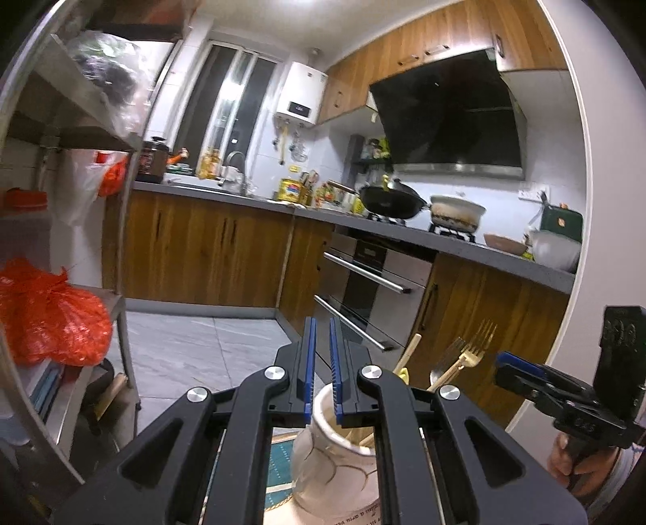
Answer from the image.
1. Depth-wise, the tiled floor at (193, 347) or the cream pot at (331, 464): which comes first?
the cream pot
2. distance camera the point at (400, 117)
approx. 48.2 inches
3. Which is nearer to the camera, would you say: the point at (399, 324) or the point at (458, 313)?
the point at (458, 313)
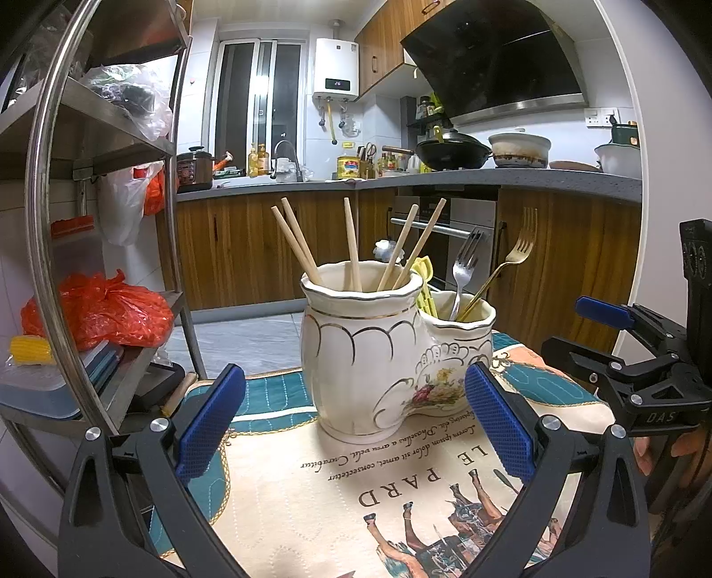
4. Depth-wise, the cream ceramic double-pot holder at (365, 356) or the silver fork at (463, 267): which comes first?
the cream ceramic double-pot holder
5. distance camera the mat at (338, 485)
approx. 6.3 inches
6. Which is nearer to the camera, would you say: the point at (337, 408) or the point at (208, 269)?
the point at (337, 408)
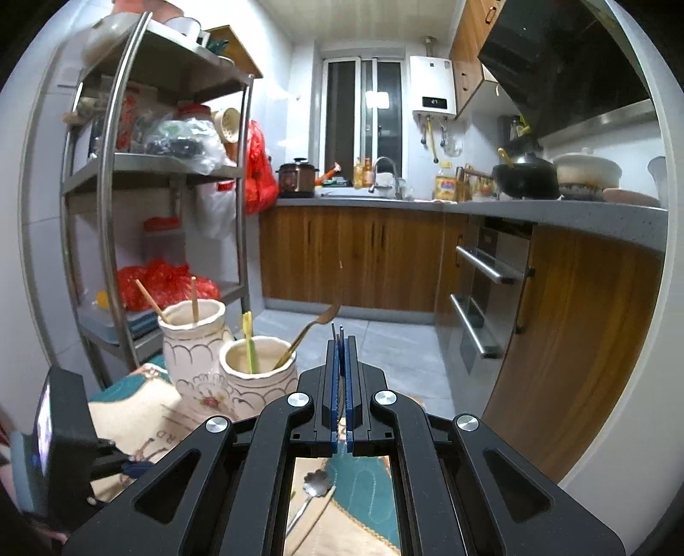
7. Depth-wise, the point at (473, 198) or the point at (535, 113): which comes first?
the point at (535, 113)
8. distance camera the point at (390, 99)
approx. 74.4 inches
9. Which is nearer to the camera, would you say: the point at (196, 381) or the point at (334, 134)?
the point at (196, 381)
